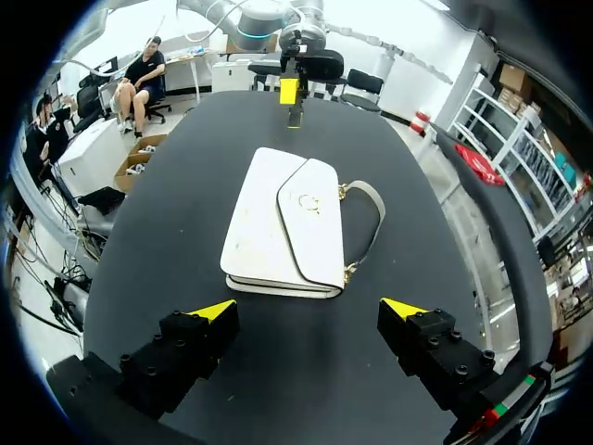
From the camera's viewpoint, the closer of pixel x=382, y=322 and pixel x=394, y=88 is pixel x=382, y=322.
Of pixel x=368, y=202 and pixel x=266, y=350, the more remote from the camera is pixel x=368, y=202.
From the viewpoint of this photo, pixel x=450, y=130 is 255.5 centimetres away.
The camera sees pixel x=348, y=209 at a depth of 32.8 centimetres.
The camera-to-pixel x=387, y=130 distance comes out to 60.5 centimetres.
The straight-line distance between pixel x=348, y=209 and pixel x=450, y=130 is 386.3 centimetres.
